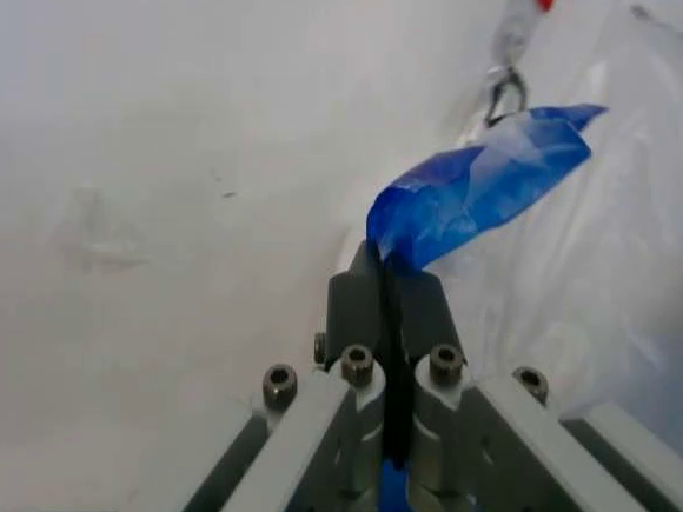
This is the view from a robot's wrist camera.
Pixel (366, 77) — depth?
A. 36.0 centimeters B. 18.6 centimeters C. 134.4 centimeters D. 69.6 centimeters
A. 36.0 centimeters
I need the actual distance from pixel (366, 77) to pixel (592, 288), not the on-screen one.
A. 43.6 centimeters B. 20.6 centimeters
A. 43.6 centimeters
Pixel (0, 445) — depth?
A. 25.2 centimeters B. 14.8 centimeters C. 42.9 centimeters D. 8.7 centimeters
C. 42.9 centimeters
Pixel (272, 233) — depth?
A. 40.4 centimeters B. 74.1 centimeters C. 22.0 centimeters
A. 40.4 centimeters
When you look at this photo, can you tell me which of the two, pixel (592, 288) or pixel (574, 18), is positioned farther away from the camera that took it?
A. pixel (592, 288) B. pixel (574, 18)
A. pixel (592, 288)
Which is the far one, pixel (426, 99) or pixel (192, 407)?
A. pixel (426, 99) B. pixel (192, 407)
B. pixel (192, 407)
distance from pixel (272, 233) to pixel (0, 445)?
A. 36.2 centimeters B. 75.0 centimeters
A. 36.2 centimeters
